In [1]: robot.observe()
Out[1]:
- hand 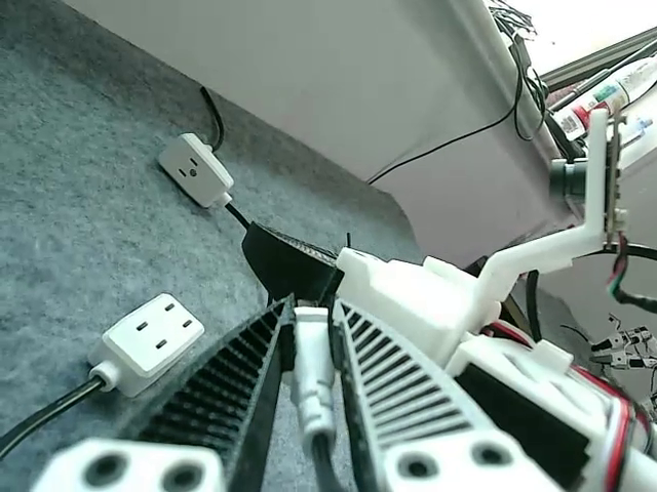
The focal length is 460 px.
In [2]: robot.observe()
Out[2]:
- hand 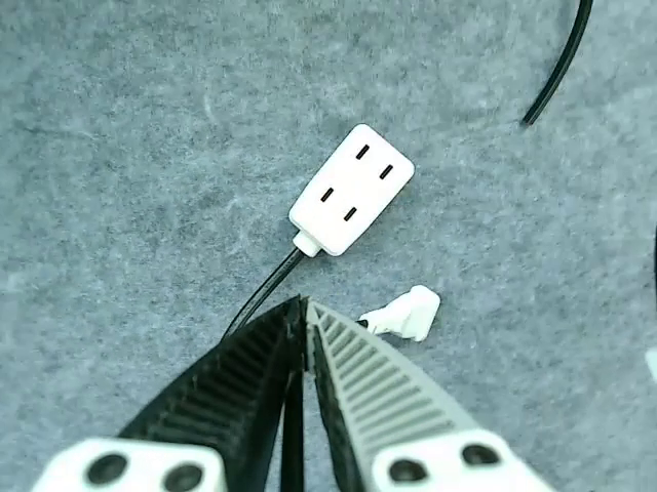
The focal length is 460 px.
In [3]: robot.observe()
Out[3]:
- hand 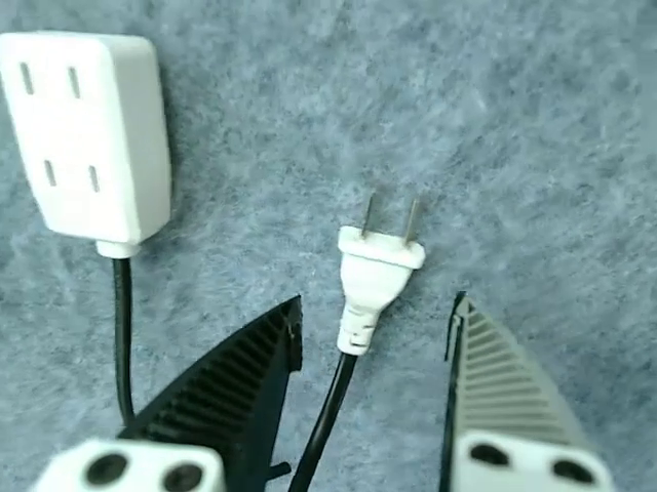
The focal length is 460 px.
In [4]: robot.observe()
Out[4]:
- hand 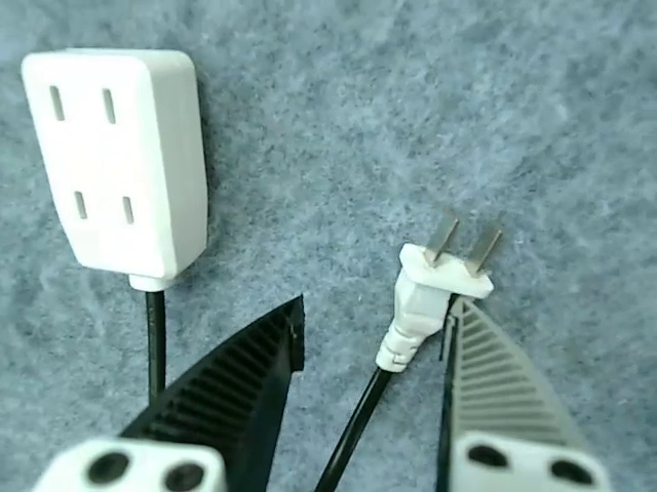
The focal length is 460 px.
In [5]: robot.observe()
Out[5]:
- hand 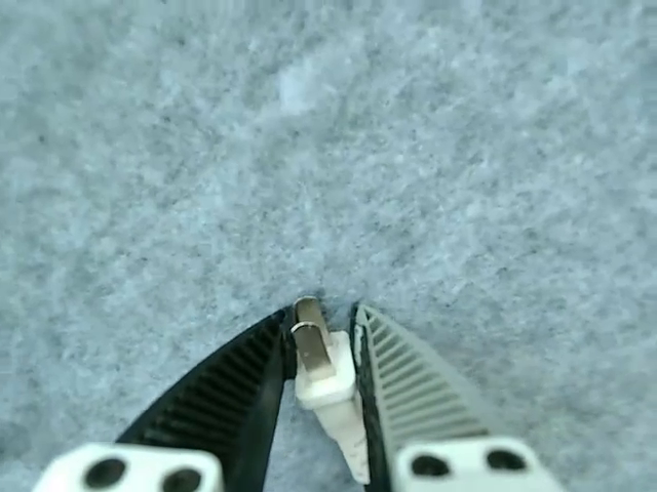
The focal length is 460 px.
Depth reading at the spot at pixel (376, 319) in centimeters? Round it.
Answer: 11 centimeters
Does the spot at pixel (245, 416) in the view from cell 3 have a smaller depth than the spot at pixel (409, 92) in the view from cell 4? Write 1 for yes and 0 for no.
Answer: 1
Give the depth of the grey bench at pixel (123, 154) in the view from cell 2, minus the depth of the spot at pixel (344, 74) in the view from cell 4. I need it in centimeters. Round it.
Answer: 8 centimeters
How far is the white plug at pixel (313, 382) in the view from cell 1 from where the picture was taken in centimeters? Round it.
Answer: 12 centimeters
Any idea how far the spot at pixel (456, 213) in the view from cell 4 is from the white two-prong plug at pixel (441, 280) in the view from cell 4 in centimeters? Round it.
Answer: 2 centimeters
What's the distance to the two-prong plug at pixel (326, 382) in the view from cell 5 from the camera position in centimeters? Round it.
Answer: 11 centimeters
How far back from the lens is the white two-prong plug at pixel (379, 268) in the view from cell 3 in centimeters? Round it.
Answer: 14 centimeters
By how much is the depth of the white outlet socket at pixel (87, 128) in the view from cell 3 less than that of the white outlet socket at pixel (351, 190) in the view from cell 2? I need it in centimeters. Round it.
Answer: 8 centimeters
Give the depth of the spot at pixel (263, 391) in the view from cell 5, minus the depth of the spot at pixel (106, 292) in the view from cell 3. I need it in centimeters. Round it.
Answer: -6 centimeters
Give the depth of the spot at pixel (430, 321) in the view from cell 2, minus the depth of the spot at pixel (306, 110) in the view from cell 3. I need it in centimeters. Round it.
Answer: 9 centimeters
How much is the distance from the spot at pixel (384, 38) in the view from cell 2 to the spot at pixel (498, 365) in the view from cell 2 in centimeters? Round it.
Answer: 16 centimeters
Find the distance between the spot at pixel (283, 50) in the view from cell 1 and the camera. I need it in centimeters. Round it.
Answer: 53 centimeters
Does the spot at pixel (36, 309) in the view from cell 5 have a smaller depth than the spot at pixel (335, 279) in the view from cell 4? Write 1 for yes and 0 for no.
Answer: 1
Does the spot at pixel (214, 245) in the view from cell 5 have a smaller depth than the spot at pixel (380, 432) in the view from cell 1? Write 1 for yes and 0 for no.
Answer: 0
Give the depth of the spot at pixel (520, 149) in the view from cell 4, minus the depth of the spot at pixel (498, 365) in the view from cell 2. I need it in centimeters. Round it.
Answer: -11 centimeters
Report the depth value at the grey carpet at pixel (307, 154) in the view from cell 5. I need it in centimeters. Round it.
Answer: 10 centimeters
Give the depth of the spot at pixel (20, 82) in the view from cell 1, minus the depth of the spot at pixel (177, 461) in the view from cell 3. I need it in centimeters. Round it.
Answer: 23 centimeters
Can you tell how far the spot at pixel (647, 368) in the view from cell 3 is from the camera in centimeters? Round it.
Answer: 16 centimeters
